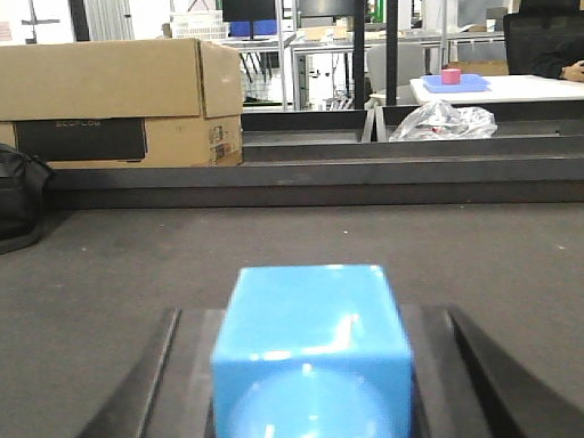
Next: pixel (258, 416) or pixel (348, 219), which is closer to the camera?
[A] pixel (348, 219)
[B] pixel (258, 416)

[B]

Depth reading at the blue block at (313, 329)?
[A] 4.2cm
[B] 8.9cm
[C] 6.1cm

[B]

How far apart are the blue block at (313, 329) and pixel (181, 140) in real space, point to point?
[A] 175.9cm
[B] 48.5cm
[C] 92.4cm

[C]

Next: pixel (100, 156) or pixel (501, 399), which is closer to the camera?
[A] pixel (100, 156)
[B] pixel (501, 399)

[B]

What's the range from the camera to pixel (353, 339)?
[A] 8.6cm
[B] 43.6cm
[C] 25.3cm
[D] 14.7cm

[A]

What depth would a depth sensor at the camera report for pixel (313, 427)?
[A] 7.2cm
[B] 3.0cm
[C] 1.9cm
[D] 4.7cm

[A]

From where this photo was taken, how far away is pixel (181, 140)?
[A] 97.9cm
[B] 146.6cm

[A]

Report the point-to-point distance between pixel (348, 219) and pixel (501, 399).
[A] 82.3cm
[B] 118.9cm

[A]

